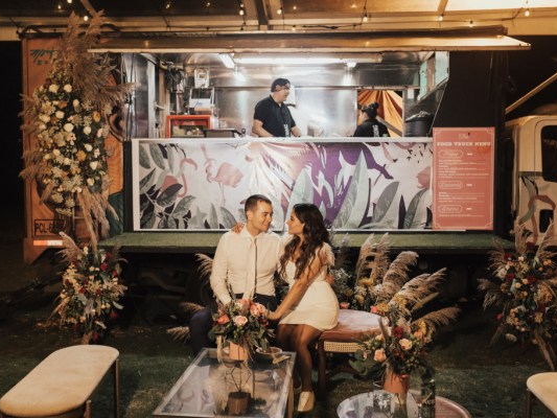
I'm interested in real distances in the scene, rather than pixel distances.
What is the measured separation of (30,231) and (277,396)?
156 inches

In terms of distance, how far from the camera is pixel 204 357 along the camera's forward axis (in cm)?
424

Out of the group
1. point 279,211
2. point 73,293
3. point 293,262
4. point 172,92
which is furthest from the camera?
point 172,92

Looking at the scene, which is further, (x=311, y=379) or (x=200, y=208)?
(x=200, y=208)

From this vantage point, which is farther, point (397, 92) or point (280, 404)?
point (397, 92)

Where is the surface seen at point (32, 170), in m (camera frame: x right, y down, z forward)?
(-2.51, -0.39, 6.00)

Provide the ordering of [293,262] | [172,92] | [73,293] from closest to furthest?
[293,262]
[73,293]
[172,92]

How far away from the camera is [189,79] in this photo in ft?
33.2

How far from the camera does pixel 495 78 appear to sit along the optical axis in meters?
6.57

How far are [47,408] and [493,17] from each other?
22.3ft

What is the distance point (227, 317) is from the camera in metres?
3.93

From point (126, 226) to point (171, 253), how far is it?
909 mm

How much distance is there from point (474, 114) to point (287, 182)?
2255mm

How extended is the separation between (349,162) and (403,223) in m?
0.94

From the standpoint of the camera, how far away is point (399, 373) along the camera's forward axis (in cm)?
359

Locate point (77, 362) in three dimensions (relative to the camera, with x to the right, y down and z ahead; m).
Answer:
(-1.29, 0.98, 3.76)

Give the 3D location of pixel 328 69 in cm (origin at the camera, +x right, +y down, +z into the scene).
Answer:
(87, -241, 1012)

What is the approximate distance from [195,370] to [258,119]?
452cm

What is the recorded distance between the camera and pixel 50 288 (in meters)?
8.75

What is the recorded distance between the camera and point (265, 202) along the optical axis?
5028mm

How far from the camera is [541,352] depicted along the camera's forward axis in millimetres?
5575

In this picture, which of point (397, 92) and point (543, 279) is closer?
point (543, 279)

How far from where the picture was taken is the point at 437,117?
6663 millimetres
